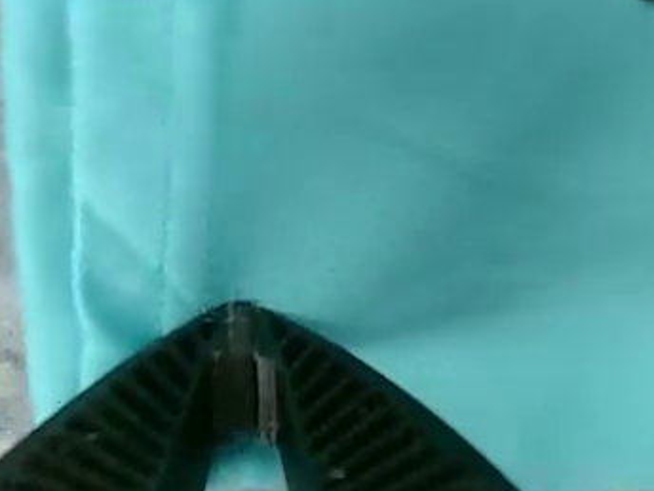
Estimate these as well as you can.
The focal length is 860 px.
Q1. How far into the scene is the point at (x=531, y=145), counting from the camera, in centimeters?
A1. approximately 11.4 cm

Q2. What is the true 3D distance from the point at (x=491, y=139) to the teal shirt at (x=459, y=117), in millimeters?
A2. approximately 6 mm

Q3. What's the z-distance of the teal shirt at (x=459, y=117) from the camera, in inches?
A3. approximately 4.4 in

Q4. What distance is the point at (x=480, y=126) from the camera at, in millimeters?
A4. approximately 112 mm

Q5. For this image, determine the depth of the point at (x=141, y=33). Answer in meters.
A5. approximately 0.100 m

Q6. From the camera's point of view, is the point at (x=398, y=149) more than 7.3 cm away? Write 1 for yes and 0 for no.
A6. 1

